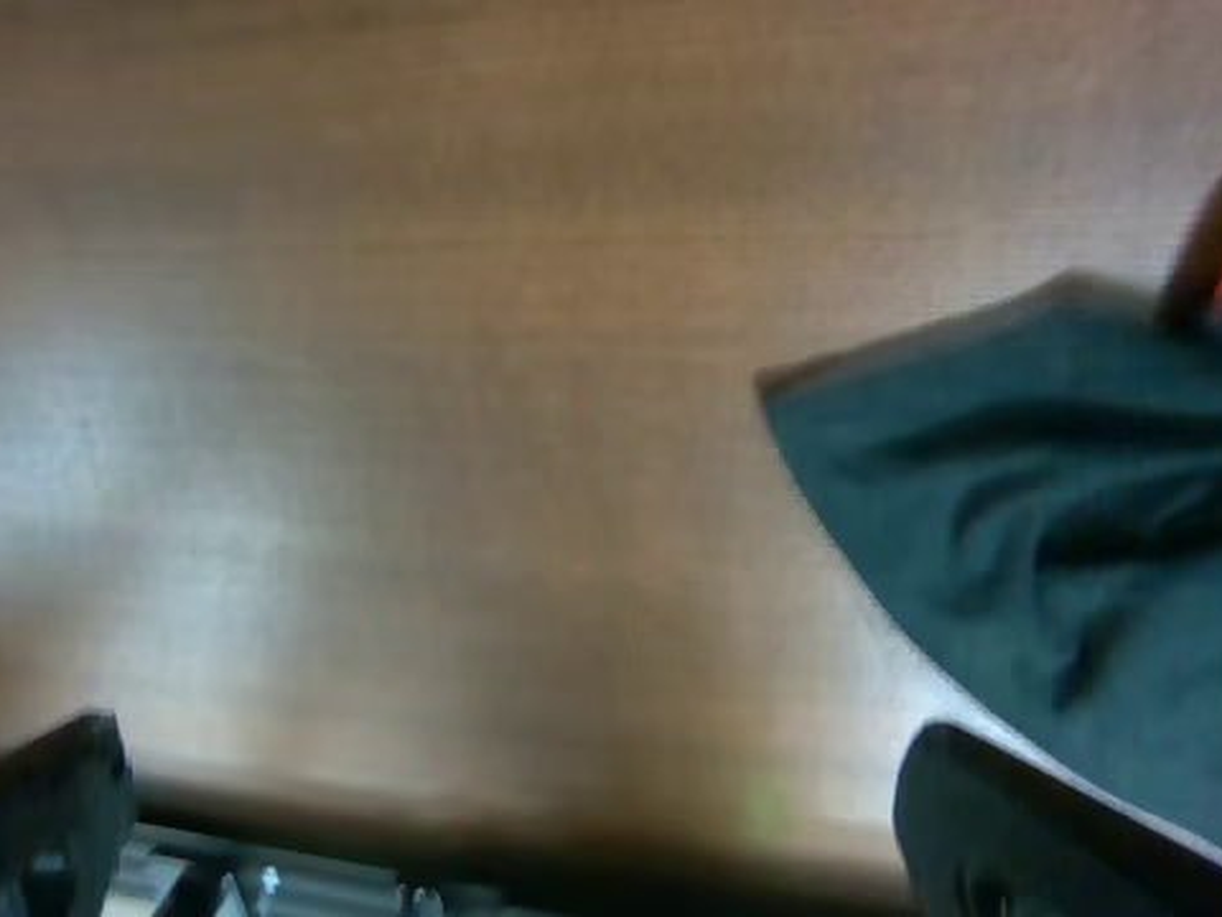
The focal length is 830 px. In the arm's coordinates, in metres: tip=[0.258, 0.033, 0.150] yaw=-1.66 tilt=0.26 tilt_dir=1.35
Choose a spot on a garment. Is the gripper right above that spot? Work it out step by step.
Garment: at (1062, 467)
Where the gripper would land: (657, 371)
Offset right in the picture ≈ 0.103 m
Offset up in the picture ≈ -0.012 m
Picture right, in the arm's axes = (cos(yaw), sin(yaw)) = (cos(-1.66), sin(-1.66)) = (-0.089, -0.996)
Picture up, in the arm's axes = (-sin(yaw), cos(yaw)) = (0.996, -0.089)
Move = offset right * picture right + offset up * picture up = 0.103 * (-0.089, -0.996) + (-0.012) * (0.996, -0.089) = (-0.021, -0.102) m
Target = tip + move = (0.258, 0.033) + (-0.021, -0.102) = (0.237, -0.069) m
Distance to move = sqrt((-0.021)^2 + (-0.102)^2) = 0.104 m
Lined up (within 0.02 m)? 0.104 >= 0.02, so no
